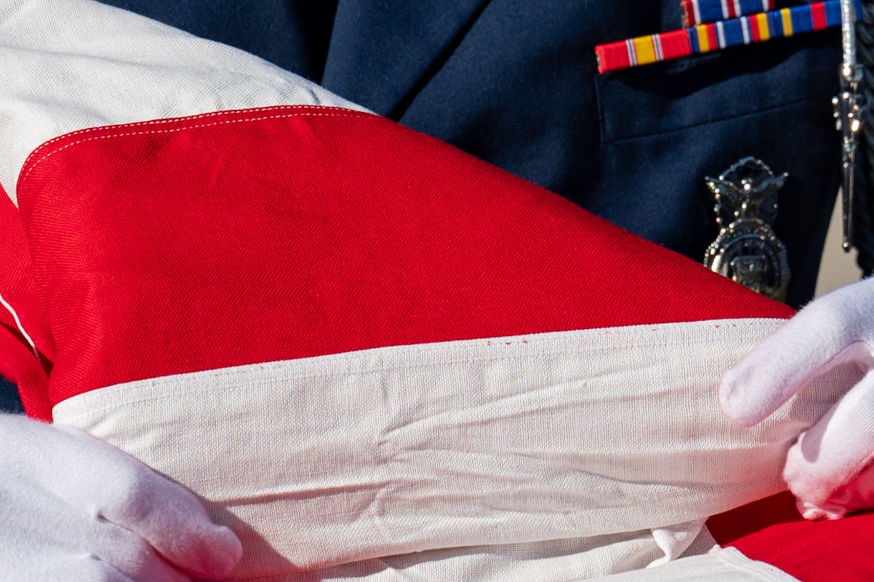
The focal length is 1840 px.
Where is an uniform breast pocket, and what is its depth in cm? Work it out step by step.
Position in the image: (717, 86)
Endpoints: (600, 111), (839, 61)
Size in pixels = sqrt((839 - 600)**2 + (111 - 61)**2) = 244 px
True size ~ 9.5 cm
Distance = focal length * true size / size in pixels = 1840 * 9.5 / 244 = 71.6 cm
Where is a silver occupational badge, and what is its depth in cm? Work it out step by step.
Position in the image: (748, 228)
Endpoints: (740, 161), (757, 291)
Size in pixels = sqrt((757 - 740)**2 + (291 - 161)**2) = 131 px
True size ~ 5.2 cm
Distance = focal length * true size / size in pixels = 1840 * 5.2 / 131 = 73.0 cm
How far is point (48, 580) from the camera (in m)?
0.50
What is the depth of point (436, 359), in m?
0.53
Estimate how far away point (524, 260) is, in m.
0.55
